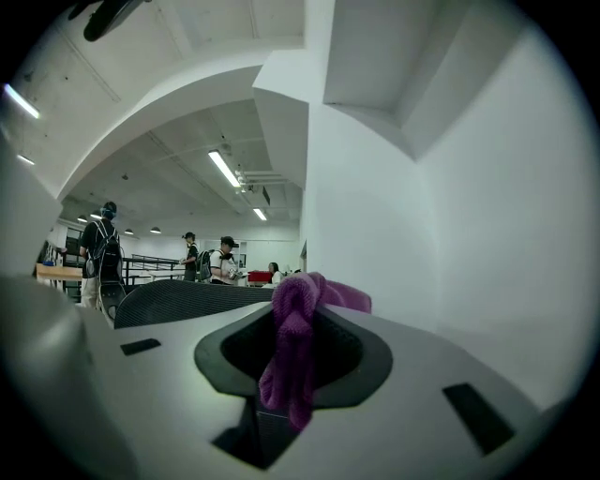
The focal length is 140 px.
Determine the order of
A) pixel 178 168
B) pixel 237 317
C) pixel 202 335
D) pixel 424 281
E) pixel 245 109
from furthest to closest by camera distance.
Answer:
pixel 178 168 > pixel 245 109 > pixel 424 281 > pixel 237 317 > pixel 202 335

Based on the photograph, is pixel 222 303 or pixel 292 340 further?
pixel 222 303

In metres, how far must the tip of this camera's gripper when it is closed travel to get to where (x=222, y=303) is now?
0.150

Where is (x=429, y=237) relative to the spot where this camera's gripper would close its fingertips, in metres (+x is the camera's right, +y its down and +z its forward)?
(0.212, -0.051, 0.067)

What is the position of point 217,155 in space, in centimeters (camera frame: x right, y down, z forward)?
(-134.3, -136.9, 201.9)

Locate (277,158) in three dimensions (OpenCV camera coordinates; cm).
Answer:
(-8.3, -32.8, 55.6)

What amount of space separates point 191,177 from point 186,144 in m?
1.272

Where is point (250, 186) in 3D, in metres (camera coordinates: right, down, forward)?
(-1.089, -1.166, 3.109)

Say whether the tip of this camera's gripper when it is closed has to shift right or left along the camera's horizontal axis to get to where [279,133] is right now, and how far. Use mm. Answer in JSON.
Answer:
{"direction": "left", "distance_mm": 51}

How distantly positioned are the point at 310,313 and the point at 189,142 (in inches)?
134.25

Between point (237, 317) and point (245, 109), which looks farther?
point (245, 109)

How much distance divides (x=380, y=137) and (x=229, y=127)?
2.694 meters

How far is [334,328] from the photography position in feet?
0.239

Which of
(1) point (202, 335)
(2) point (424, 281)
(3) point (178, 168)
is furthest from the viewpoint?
(3) point (178, 168)

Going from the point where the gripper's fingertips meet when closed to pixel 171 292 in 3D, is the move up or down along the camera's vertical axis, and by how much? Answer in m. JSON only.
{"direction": "down", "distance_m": 0.045}

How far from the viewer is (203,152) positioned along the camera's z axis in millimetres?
2360

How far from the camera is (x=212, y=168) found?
9.480 ft

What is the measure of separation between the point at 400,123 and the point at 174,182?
4615mm

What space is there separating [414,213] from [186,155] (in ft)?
12.376

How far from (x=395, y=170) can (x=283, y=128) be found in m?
0.343

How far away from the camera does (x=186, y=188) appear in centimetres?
330.8

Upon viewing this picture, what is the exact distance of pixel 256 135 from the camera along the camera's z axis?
211.8 cm

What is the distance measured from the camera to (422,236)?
0.176 meters

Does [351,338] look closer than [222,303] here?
Yes

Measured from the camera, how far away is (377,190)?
202mm

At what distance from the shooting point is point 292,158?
486 millimetres

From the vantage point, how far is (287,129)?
14.29 inches
